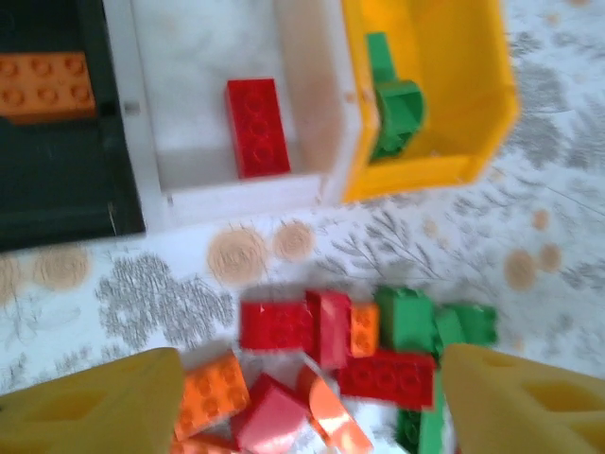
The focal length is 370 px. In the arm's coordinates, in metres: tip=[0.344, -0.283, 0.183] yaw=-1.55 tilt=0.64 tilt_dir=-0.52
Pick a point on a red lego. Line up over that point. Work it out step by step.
Red lego: pixel (266, 429)
Where the gripper would land: (223, 299)
Offset right in the image ≈ 0.022 m
Offset up in the image ≈ -0.077 m
Image right, in the arm's axes = (cos(yaw), sin(yaw)) = (cos(-1.55), sin(-1.55)) = (0.021, -1.000)
Image up, in the arm's axes = (-sin(yaw), cos(yaw)) = (1.000, 0.021)
Move = offset right × image right + offset up × image up = 0.022 × (0.021, -1.000) + (-0.077) × (1.000, 0.021) = (-0.077, -0.024) m
New position = tip + move = (0.344, -0.283) + (-0.077, -0.024) = (0.267, -0.307) m
Distance to move = √((-0.077)² + (-0.024)²) = 0.081 m
Lined up before the move (within 0.02 m)? 0.081 ≥ 0.02, so no
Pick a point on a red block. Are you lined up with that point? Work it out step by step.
Red block: pixel (252, 106)
Where the gripper would land: (223, 299)
Offset right in the image ≈ 0.015 m
Offset up in the image ≈ 0.126 m
Image right, in the arm's axes = (cos(yaw), sin(yaw)) = (cos(-1.55), sin(-1.55)) = (0.021, -1.000)
Image up, in the arm's axes = (-sin(yaw), cos(yaw)) = (1.000, 0.021)
Move = offset right × image right + offset up × image up = 0.015 × (0.021, -1.000) + 0.126 × (1.000, 0.021) = (0.126, -0.012) m
New position = tip + move = (0.344, -0.283) + (0.126, -0.012) = (0.470, -0.295) m
Distance to move = √(0.126² + (-0.012)²) = 0.127 m
Lined up (within 0.02 m)? 0.127 ≥ 0.02, so no
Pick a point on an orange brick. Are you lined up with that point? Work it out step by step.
Orange brick: pixel (44, 87)
Where the gripper would land: (223, 299)
Offset right in the image ≈ -0.104 m
Offset up in the image ≈ 0.126 m
Image right, in the arm's axes = (cos(yaw), sin(yaw)) = (cos(-1.55), sin(-1.55)) = (0.021, -1.000)
Image up, in the arm's axes = (-sin(yaw), cos(yaw)) = (1.000, 0.021)
Move = offset right × image right + offset up × image up = -0.104 × (0.021, -1.000) + 0.126 × (1.000, 0.021) = (0.124, 0.107) m
New position = tip + move = (0.344, -0.283) + (0.124, 0.107) = (0.468, -0.176) m
Distance to move = √(0.124² + 0.107²) = 0.164 m
Lined up (within 0.02 m)? 0.164 ≥ 0.02, so no
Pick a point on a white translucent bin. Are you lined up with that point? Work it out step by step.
White translucent bin: pixel (177, 49)
Where the gripper would land: (223, 299)
Offset right in the image ≈ -0.033 m
Offset up in the image ≈ 0.170 m
Image right, in the arm's axes = (cos(yaw), sin(yaw)) = (cos(-1.55), sin(-1.55)) = (0.021, -1.000)
Image up, in the arm's axes = (-sin(yaw), cos(yaw)) = (1.000, 0.021)
Move = offset right × image right + offset up × image up = -0.033 × (0.021, -1.000) + 0.170 × (1.000, 0.021) = (0.169, 0.037) m
New position = tip + move = (0.344, -0.283) + (0.169, 0.037) = (0.513, -0.246) m
Distance to move = √(0.169² + 0.037²) = 0.173 m
Lined up (within 0.02 m)? 0.173 ≥ 0.02, so no
